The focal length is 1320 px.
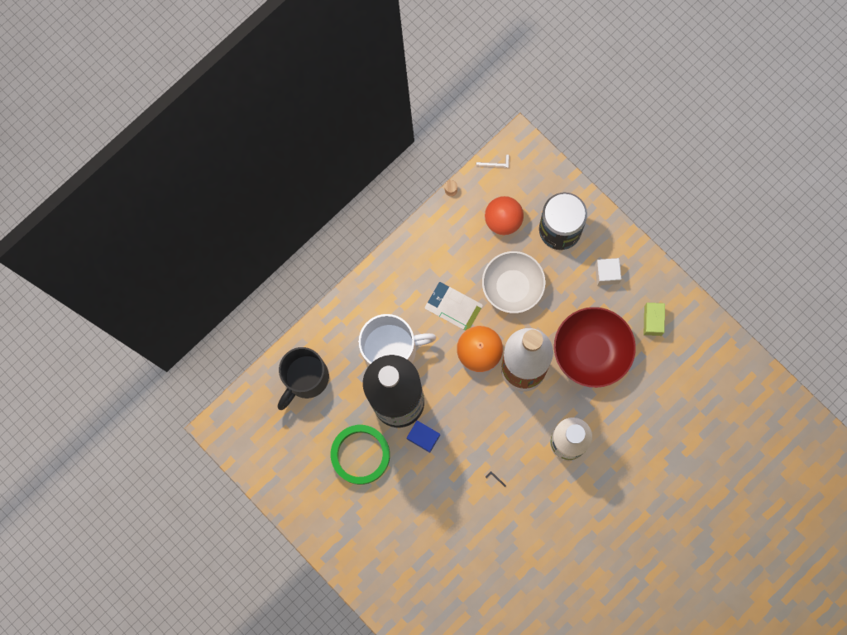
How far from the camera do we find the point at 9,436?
314.6 cm

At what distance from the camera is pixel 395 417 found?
2.083 m

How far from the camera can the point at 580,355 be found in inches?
88.23

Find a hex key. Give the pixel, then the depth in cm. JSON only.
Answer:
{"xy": [495, 164], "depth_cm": 230.5}

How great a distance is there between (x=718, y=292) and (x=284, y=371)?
1.344 meters

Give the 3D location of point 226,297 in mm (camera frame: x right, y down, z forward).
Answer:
(-458, -47, 3059)

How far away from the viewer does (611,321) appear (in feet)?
7.317

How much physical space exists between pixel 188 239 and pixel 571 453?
0.913 meters

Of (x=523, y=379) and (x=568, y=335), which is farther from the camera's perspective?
(x=568, y=335)

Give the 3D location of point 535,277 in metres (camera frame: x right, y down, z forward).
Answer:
(0.192, -0.069, 2.257)

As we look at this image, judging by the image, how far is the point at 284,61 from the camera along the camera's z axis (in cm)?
225.9

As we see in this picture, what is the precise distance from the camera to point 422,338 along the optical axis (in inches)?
85.89

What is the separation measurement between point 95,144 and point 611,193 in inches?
50.44

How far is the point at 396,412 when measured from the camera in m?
2.022

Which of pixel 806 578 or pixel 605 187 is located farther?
pixel 605 187

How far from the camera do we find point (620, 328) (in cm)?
222.6

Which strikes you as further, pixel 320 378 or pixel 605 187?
pixel 605 187

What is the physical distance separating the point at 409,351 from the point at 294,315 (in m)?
0.975
